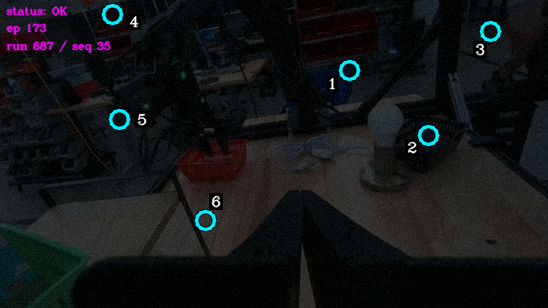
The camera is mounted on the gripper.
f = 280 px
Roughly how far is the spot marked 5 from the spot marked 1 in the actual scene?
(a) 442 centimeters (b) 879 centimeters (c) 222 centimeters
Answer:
c
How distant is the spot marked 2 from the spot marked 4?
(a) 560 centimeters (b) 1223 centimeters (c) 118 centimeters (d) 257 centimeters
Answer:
a
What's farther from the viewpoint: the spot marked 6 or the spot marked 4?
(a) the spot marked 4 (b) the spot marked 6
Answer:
a
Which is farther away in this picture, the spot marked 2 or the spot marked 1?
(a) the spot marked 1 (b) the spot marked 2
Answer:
a
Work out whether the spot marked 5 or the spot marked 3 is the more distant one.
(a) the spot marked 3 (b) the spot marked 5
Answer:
a
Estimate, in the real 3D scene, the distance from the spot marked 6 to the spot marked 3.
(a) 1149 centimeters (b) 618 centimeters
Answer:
b
